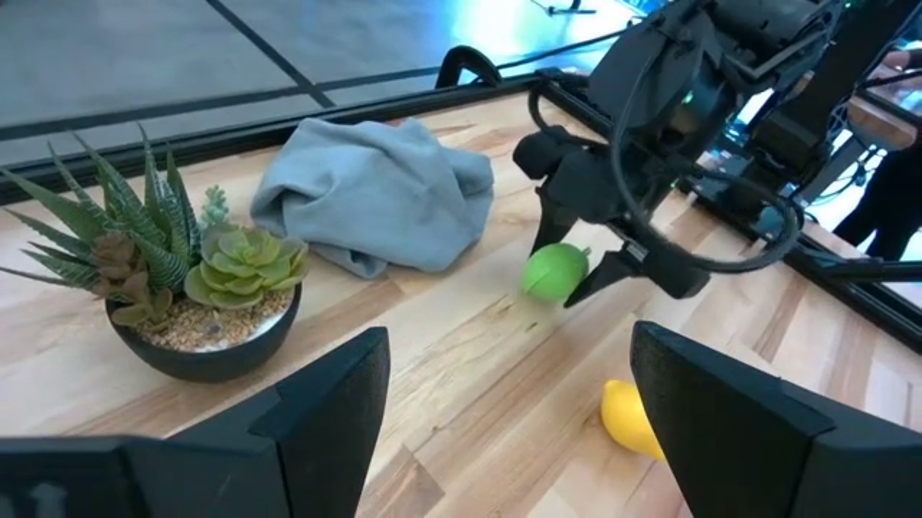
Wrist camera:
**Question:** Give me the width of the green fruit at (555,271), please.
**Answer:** approximately 5 cm

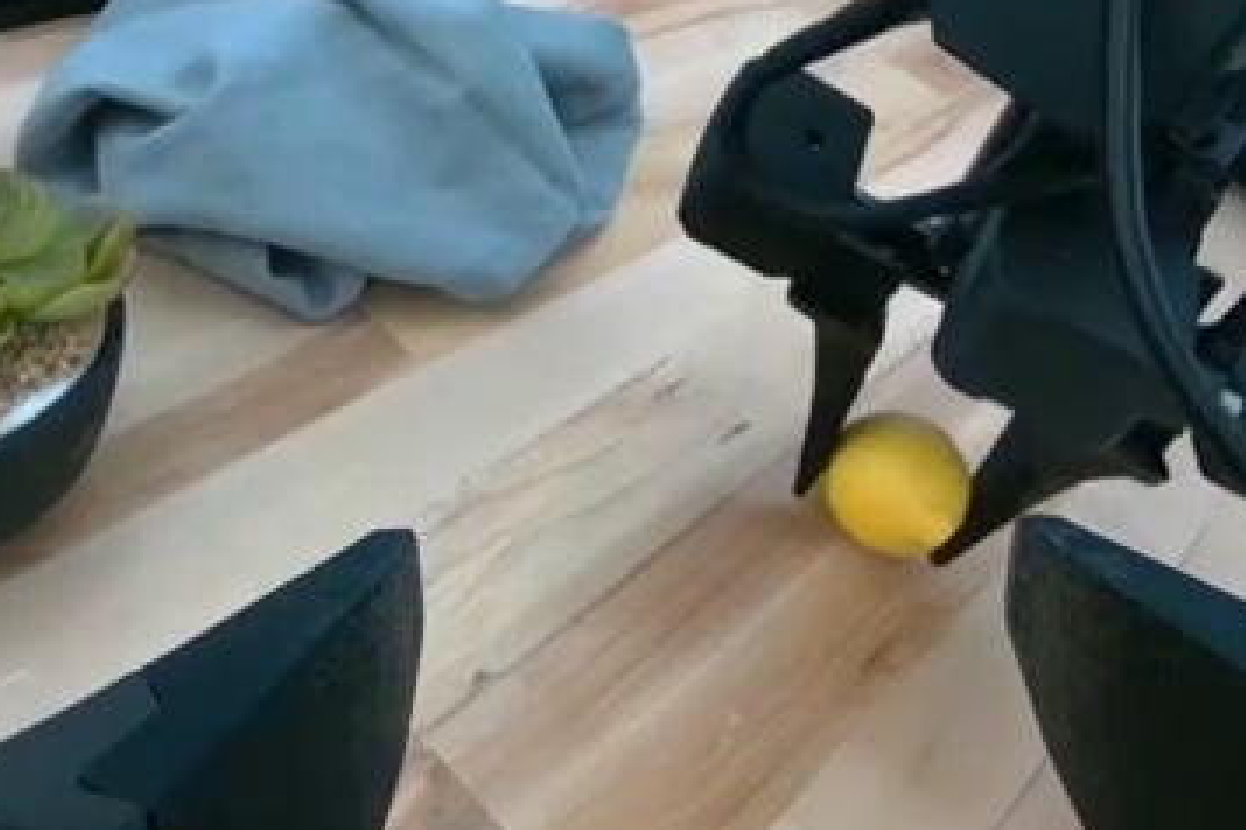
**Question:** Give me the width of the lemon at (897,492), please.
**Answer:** approximately 4 cm

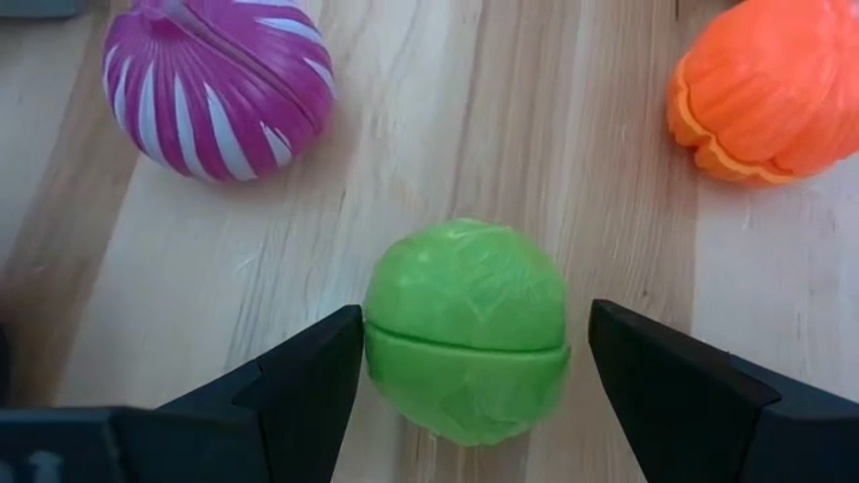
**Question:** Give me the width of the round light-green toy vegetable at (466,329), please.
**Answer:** approximately 4 cm

